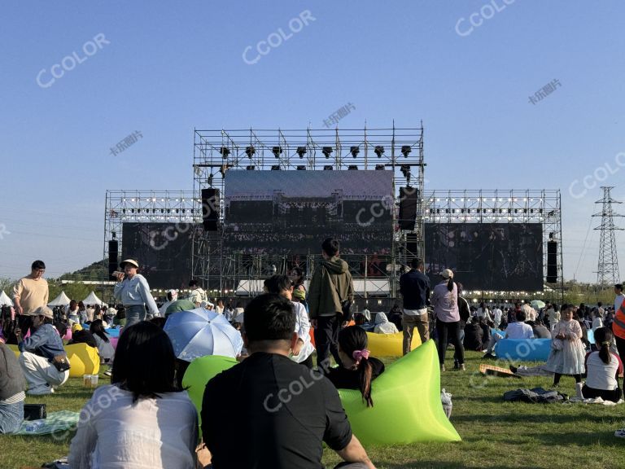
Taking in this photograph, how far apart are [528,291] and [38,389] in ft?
100.0

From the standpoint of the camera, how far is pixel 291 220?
28016 mm

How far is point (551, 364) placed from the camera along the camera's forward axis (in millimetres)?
9180

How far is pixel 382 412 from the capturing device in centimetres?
515

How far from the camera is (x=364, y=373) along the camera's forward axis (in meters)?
4.84

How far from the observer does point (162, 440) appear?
8.38ft

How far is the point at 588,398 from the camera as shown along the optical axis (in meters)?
7.66

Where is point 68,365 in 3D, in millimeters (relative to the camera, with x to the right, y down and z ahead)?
(-2946, 1579, 8375)

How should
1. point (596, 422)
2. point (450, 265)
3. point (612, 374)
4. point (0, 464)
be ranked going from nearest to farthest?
point (0, 464)
point (596, 422)
point (612, 374)
point (450, 265)

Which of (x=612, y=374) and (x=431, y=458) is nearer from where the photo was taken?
(x=431, y=458)

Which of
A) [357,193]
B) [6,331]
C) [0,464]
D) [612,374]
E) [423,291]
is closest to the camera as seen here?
[0,464]

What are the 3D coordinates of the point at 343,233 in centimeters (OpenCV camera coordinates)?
(126, -5, 2786)

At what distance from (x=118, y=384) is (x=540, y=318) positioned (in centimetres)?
1923

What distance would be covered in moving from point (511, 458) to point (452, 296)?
5208 mm

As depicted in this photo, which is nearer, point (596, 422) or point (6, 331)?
point (596, 422)

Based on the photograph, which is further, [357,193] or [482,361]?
[357,193]

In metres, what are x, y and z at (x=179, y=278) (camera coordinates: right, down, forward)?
(-7.07, 2.36, 36.81)

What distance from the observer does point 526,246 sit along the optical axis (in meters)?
35.1

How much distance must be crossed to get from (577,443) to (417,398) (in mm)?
1392

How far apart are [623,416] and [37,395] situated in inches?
249

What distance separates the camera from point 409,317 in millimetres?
10094

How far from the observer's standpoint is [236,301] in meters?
29.3

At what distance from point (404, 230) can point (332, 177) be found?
385cm
